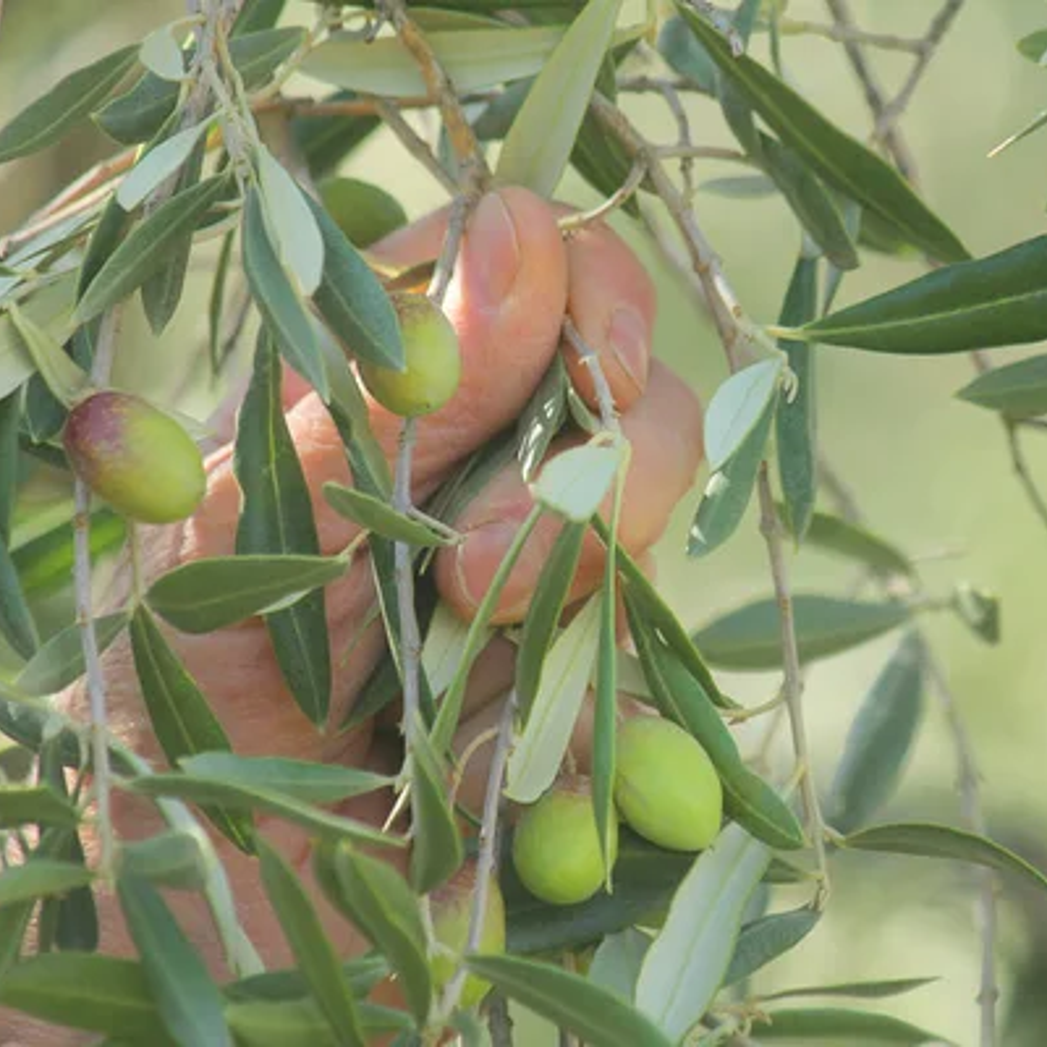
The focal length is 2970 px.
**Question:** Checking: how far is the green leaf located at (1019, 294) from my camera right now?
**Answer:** 39.4 centimetres

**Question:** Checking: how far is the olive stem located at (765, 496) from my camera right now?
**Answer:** 41.4 centimetres

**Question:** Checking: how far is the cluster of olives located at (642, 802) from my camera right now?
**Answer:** 38.1 centimetres

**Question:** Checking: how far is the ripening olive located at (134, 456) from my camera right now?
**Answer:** 35.9 centimetres

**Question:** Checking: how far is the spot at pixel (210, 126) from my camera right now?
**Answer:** 38.2 centimetres

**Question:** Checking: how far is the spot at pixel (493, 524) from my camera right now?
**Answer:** 42.1 centimetres

